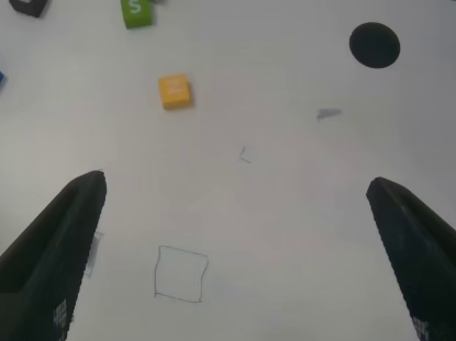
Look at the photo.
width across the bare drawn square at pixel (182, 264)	4.8 cm.
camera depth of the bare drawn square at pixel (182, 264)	35.4 cm.
